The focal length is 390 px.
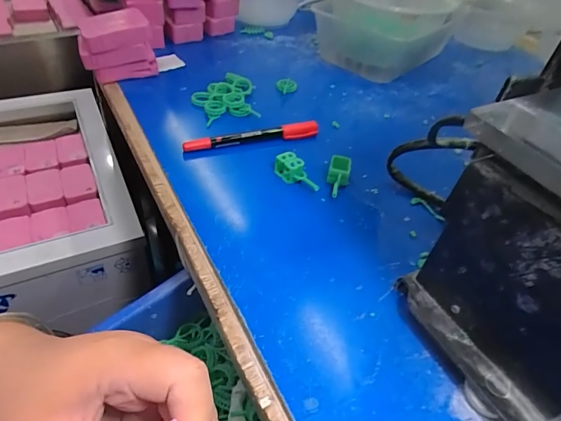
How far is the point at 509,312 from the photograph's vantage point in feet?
0.70

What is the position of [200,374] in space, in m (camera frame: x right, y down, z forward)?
(-0.032, 0.066, 0.157)

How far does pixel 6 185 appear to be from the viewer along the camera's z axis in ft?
1.74

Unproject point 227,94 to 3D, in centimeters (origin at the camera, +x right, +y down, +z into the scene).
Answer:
(-5.8, -12.7, 42.1)

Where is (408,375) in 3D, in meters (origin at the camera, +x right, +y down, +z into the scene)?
(0.074, 0.096, 0.235)

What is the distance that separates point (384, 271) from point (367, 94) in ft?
0.92

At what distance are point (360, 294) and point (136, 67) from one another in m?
0.36

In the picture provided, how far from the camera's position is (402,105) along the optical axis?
482 mm

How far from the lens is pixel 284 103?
0.46m

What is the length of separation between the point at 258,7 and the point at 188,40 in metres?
0.13

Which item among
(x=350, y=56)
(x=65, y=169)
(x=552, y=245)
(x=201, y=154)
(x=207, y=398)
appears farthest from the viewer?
(x=65, y=169)

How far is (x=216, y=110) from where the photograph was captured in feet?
1.35

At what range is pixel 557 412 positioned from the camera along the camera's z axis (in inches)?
8.02

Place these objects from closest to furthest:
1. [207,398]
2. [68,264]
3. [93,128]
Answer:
[207,398] < [68,264] < [93,128]

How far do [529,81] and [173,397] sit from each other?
18.8 centimetres

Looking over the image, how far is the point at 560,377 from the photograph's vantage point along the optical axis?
0.648 feet

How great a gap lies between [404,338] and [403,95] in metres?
0.34

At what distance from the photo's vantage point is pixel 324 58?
55.9 cm

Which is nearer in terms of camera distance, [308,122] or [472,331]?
[472,331]

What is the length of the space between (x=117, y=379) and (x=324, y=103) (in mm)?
376

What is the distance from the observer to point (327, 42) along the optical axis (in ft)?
1.77

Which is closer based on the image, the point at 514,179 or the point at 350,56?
the point at 514,179

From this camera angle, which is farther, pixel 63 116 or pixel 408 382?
pixel 63 116
